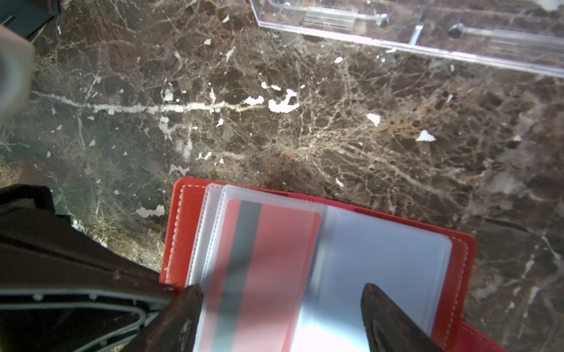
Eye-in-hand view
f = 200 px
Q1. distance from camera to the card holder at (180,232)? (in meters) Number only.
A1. 0.087

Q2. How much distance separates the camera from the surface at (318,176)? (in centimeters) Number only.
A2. 12.5

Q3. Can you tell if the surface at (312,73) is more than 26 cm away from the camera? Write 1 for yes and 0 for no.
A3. 0

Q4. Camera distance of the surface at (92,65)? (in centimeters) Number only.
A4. 19.0

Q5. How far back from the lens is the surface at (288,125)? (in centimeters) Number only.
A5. 13.1

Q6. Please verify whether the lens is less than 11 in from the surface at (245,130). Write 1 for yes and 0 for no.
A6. 1

